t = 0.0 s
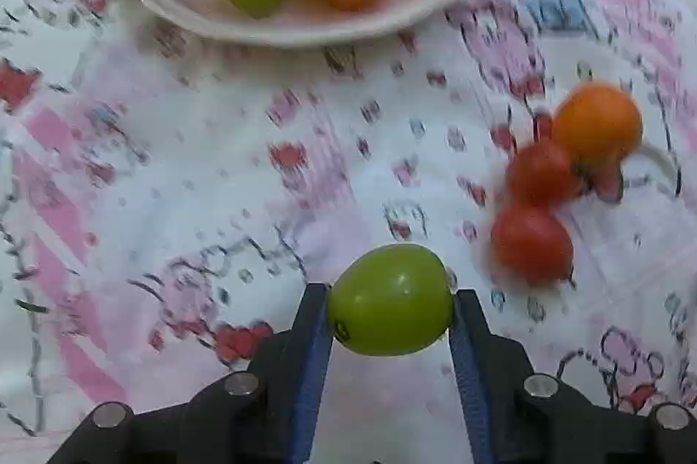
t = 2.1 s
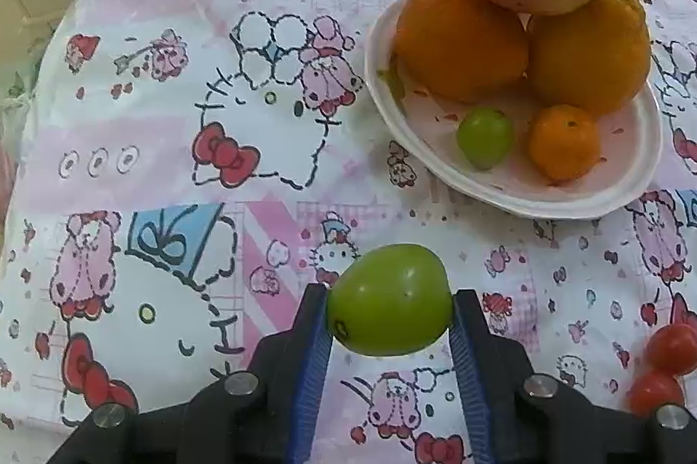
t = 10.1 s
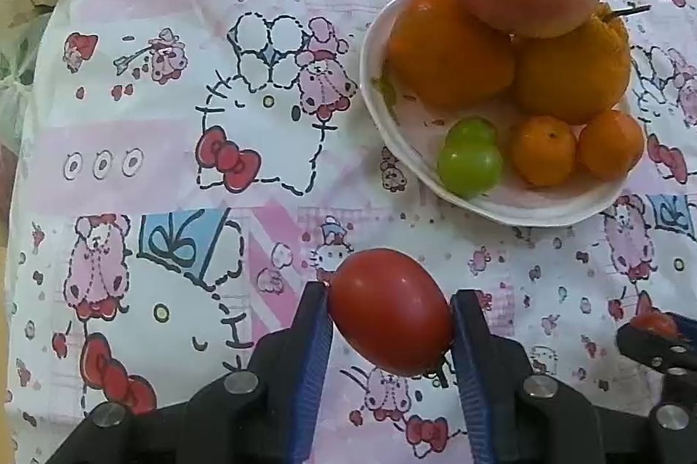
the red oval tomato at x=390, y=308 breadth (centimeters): 4
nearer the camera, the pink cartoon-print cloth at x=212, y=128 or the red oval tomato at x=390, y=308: red oval tomato
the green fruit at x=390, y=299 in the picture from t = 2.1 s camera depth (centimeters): 11
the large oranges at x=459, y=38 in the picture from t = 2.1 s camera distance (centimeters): 23
